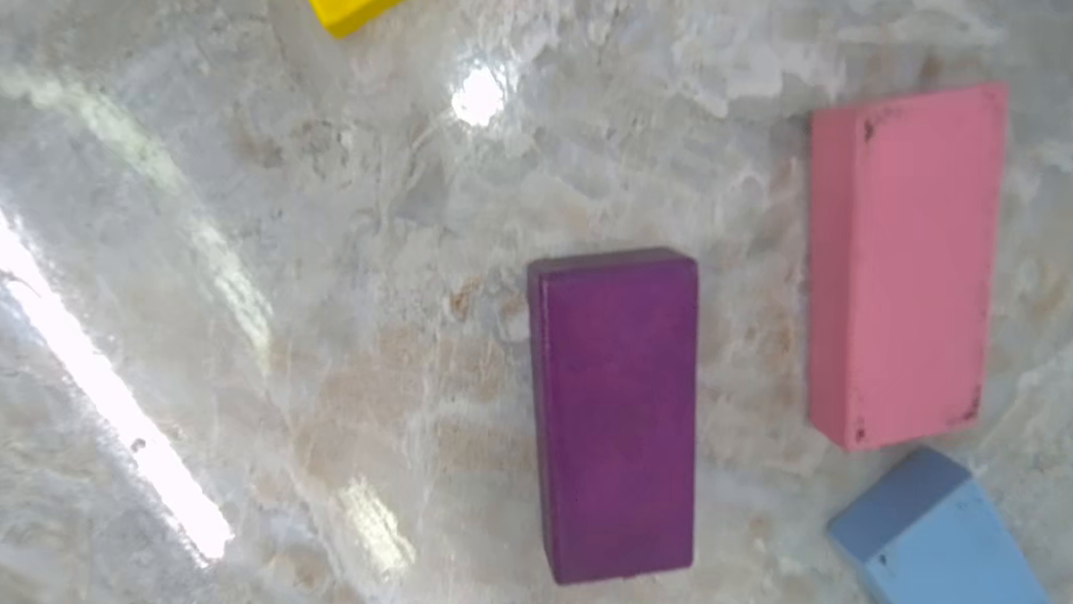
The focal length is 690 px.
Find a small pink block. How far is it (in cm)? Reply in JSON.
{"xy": [904, 154], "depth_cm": 11.9}
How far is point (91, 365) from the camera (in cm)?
12.6
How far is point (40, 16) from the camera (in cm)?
10.8
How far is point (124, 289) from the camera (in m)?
0.123
